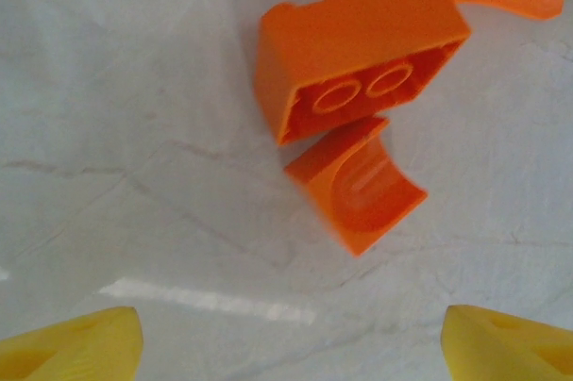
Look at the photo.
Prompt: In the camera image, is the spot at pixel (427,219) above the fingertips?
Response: yes

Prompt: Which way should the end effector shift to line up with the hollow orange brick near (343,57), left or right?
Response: right

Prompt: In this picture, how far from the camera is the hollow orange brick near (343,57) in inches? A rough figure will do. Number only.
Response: 3

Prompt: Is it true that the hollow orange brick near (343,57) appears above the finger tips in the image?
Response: yes

